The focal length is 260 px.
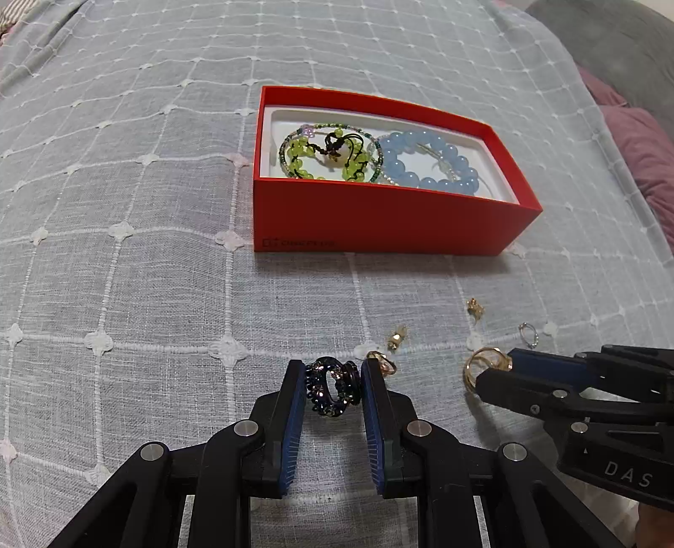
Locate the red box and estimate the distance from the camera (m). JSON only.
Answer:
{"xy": [379, 219], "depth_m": 0.164}

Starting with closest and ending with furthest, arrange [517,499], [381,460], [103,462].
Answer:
[517,499] < [381,460] < [103,462]

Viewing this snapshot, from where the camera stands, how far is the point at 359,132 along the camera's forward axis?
0.602ft

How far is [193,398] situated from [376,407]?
0.288 feet

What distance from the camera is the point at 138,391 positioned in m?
0.119

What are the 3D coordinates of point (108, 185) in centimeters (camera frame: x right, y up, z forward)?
(-16.6, 7.0, 17.1)

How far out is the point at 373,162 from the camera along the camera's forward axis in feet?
0.577

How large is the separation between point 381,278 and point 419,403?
0.075 metres

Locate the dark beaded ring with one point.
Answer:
[333,391]

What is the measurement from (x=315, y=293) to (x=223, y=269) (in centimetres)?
5.2

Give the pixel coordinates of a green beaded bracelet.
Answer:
(329, 152)

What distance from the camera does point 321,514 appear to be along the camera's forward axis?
0.110m

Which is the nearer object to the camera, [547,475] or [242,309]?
[547,475]

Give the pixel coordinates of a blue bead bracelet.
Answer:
(430, 162)

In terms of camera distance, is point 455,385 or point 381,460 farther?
point 455,385

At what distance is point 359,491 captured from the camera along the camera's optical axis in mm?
119

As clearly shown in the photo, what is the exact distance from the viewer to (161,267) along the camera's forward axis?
0.500ft

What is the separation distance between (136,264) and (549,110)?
0.721 metres

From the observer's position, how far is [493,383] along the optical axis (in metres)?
0.137

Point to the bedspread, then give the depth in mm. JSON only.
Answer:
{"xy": [127, 295], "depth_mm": 140}

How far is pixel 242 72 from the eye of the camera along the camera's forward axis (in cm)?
28.0

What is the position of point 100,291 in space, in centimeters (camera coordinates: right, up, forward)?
(-13.3, -0.5, 13.6)
